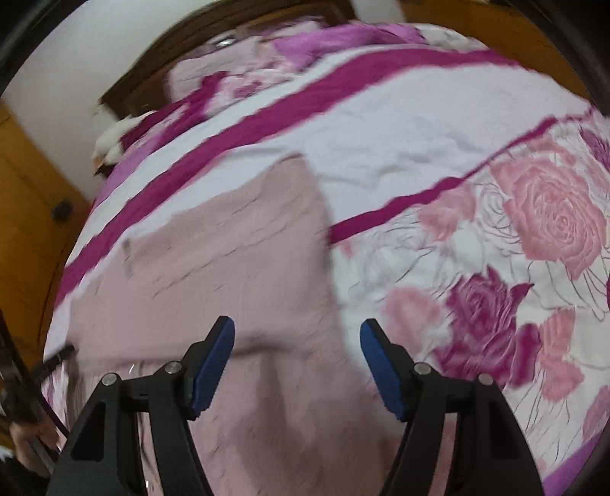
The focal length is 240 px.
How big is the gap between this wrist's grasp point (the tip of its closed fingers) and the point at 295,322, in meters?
0.007

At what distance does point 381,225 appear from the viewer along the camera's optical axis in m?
0.163

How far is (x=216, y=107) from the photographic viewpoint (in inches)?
20.16

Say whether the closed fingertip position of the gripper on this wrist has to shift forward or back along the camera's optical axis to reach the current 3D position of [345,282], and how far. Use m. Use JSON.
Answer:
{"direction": "forward", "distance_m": 0.025}

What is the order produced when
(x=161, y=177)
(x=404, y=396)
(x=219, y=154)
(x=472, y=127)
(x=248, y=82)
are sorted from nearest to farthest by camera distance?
1. (x=404, y=396)
2. (x=472, y=127)
3. (x=219, y=154)
4. (x=161, y=177)
5. (x=248, y=82)

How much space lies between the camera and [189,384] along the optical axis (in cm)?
6.6

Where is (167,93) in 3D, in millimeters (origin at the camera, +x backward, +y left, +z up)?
(-1120, 873, 1147)

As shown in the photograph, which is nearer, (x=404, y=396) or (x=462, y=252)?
(x=404, y=396)

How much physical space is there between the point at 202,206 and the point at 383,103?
0.251m

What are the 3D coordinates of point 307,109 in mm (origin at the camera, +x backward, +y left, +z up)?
(-301, -19, 228)

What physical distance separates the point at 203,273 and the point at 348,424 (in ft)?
0.503

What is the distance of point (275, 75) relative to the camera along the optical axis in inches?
18.41

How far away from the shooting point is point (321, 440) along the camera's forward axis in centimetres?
10.2

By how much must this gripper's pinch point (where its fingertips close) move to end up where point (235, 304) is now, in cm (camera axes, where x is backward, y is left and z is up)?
(-2.4, 4.1, 0.6)

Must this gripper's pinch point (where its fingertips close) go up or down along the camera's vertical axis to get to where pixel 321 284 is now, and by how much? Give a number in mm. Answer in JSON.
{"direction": "up", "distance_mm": 21}

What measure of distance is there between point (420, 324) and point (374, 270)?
0.155 feet

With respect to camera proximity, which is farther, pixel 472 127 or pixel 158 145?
pixel 158 145

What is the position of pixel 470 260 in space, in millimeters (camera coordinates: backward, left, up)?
(-123, -117, 0)

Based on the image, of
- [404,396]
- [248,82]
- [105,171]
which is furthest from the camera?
[105,171]

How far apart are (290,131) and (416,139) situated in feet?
0.549

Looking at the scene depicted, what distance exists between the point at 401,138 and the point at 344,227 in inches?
4.62

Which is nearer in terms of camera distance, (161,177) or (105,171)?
(161,177)

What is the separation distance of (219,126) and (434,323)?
52.4 centimetres

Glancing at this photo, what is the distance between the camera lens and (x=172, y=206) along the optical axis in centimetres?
30.7

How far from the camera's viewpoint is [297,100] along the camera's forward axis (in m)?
0.342

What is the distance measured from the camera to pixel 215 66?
1016 mm

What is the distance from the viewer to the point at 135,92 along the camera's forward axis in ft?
3.521
